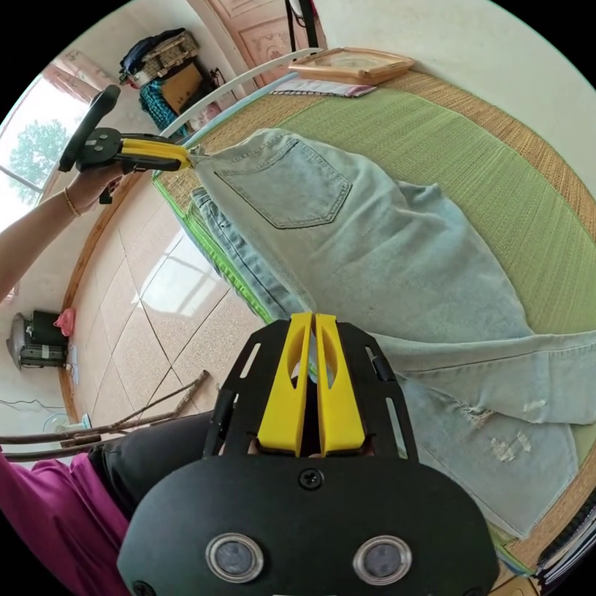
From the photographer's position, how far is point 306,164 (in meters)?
0.34

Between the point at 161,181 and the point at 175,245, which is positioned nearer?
the point at 161,181

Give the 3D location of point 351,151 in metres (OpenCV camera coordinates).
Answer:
(0.104, -0.303, 0.356)

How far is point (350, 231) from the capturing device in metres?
0.29

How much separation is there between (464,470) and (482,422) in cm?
7.9

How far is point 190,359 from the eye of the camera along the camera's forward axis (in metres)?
0.97

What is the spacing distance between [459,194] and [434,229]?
120 millimetres

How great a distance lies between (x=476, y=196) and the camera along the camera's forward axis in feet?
0.86

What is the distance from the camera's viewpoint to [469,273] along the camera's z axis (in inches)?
9.17

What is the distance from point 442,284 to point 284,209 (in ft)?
0.86

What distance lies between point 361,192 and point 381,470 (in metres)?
0.34

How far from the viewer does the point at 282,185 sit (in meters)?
0.34

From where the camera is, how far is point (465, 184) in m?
0.27

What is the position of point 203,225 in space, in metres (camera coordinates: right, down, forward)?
(-0.199, -0.155, 0.397)

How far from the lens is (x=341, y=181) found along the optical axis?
31.1cm

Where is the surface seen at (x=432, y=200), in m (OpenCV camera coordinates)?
(0.205, -0.159, 0.261)

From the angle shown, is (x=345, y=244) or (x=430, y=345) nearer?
(x=430, y=345)

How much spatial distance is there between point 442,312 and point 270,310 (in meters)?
0.24

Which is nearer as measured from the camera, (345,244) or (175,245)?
(345,244)

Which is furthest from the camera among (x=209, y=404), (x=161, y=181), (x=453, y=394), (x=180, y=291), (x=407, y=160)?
(x=180, y=291)

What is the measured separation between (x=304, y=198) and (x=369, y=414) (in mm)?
333

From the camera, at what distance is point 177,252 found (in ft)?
3.95

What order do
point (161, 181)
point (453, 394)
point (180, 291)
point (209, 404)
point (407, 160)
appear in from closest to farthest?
point (453, 394), point (407, 160), point (161, 181), point (209, 404), point (180, 291)
